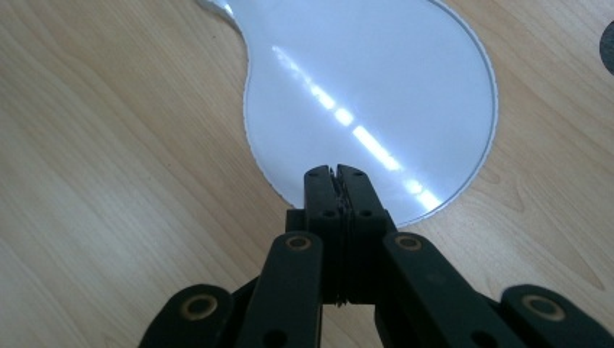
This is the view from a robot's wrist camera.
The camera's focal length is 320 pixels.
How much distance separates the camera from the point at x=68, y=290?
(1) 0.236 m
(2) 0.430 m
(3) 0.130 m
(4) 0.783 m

1

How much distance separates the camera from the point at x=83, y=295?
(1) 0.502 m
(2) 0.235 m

2

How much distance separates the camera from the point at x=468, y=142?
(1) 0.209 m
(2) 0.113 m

1

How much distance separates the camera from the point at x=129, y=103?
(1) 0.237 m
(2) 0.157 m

1

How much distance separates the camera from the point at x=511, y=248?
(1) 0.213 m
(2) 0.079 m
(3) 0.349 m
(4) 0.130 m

1

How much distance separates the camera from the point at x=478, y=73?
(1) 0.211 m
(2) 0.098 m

1

